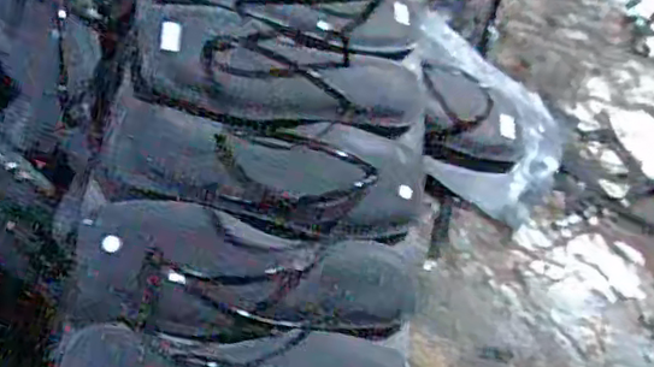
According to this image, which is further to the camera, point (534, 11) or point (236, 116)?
point (534, 11)

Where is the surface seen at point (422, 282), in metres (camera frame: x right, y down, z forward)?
(0.079, 0.084, 0.620)

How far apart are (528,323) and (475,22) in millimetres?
332

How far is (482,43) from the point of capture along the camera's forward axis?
2.586ft

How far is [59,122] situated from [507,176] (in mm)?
405

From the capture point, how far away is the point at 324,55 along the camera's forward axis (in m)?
0.628

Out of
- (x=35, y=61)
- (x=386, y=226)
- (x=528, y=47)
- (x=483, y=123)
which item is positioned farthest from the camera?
(x=528, y=47)

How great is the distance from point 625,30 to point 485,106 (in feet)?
0.764

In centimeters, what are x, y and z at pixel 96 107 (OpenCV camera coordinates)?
(-18.3, -6.0, 56.2)

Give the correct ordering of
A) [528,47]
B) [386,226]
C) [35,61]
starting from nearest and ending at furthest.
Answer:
[35,61]
[386,226]
[528,47]

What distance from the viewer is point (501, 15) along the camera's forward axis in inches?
31.96

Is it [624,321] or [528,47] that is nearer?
[624,321]

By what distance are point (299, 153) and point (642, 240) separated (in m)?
0.334

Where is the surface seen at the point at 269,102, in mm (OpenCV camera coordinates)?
(-49, -67, 602)

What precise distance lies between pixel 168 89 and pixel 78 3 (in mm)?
105

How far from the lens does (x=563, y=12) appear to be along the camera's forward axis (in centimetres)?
83.2

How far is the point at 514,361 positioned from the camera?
0.607m

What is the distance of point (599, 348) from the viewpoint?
0.624 m

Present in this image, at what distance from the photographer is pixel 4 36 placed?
57.2 cm

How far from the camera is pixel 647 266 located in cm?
68.3

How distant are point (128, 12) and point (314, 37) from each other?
0.158 meters

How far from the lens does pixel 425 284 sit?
62.0cm

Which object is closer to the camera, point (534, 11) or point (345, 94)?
point (345, 94)
